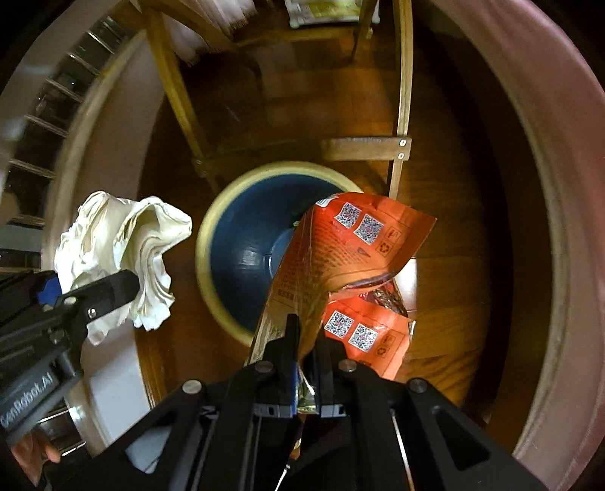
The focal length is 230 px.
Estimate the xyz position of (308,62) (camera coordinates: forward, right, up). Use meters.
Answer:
(0.552, 0.016, 0.645)

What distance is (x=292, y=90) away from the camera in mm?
554

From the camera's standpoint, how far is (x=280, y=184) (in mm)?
301

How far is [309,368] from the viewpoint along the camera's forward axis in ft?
0.303

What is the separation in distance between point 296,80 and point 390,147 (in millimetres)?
446

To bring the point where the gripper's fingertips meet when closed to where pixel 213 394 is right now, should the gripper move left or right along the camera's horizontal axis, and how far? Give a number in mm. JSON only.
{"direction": "left", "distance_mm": 32}

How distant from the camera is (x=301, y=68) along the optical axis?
55.4 centimetres

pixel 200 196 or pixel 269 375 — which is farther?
pixel 200 196

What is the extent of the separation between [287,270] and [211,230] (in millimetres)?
187

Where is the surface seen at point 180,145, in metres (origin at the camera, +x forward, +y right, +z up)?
(0.590, -0.387, 0.361)

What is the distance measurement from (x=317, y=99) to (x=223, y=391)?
2.281 ft

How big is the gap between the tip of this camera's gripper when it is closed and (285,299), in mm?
20

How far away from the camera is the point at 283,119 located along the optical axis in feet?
1.818

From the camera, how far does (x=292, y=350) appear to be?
90mm

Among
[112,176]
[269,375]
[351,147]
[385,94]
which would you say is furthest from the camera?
[385,94]

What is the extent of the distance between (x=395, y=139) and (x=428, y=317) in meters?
0.391

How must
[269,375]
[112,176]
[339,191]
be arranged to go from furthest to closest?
[112,176] → [339,191] → [269,375]

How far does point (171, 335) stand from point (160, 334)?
46mm

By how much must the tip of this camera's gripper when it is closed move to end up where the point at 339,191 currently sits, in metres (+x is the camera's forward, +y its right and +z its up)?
(0.155, 0.045, 0.123)

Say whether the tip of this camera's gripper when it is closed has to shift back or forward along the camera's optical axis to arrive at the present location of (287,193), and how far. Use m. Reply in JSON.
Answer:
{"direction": "forward", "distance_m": 0.202}

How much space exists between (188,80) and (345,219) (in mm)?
969

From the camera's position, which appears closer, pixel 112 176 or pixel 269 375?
pixel 269 375

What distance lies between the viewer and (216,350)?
0.552 m

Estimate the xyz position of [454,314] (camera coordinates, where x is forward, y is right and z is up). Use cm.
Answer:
(46.2, 36.4, -13.2)

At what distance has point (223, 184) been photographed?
1.582ft

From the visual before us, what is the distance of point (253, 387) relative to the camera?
67 mm

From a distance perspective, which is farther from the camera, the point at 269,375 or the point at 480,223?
the point at 480,223
